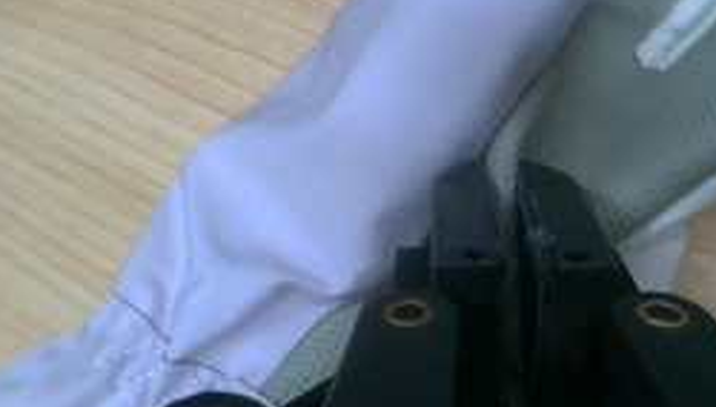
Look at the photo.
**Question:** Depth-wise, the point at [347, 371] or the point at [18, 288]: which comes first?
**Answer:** the point at [347, 371]

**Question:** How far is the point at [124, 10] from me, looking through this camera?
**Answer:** roughly 8.0 inches

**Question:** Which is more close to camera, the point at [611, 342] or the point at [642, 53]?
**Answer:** the point at [611, 342]

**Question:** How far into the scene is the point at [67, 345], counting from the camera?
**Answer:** roughly 5.6 inches

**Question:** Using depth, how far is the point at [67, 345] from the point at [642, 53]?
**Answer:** roughly 5.1 inches

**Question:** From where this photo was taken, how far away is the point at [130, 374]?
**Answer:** roughly 5.0 inches

